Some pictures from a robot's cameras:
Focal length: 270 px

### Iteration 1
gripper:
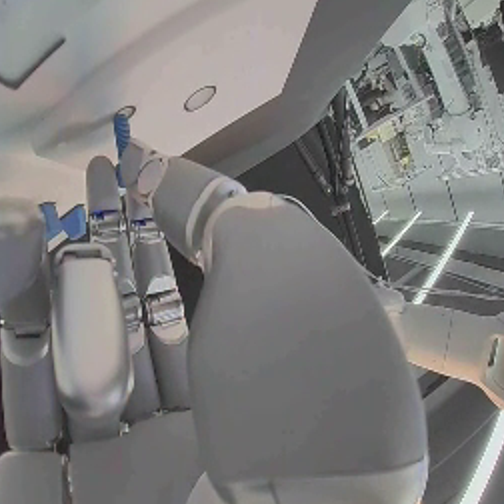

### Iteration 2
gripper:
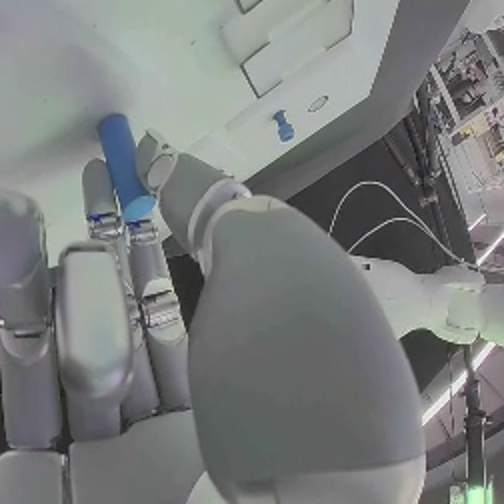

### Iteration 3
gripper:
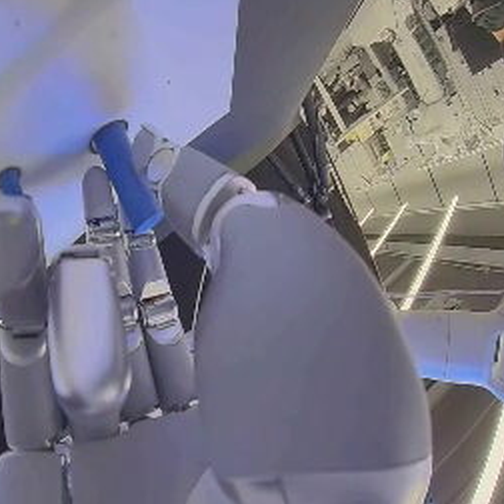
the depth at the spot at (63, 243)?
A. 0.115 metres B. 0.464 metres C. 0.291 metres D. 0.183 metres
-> D
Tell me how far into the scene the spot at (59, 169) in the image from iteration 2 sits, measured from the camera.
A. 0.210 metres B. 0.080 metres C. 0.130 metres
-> C
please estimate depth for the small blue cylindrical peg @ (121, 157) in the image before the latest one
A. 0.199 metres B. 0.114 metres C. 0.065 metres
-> B
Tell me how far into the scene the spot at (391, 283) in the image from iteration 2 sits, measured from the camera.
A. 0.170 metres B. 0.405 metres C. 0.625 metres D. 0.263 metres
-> B
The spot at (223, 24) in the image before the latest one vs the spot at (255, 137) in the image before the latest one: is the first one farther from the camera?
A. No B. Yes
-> A
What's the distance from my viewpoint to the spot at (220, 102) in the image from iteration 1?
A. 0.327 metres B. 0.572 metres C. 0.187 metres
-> C
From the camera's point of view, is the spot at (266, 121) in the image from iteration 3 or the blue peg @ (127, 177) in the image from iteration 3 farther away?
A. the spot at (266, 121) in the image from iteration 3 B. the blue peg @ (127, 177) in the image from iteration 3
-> A
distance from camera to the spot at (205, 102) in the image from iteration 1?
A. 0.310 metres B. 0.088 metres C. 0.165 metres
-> C
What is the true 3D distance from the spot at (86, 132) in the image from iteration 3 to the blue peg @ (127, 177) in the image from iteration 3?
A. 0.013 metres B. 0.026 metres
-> B
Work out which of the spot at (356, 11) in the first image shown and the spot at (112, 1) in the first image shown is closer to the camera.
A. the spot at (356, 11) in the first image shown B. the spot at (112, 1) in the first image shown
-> B
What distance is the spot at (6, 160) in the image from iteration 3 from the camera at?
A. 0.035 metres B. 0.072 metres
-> B
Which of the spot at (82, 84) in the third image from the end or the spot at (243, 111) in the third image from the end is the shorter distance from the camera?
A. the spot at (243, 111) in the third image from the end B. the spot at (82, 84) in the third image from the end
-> B
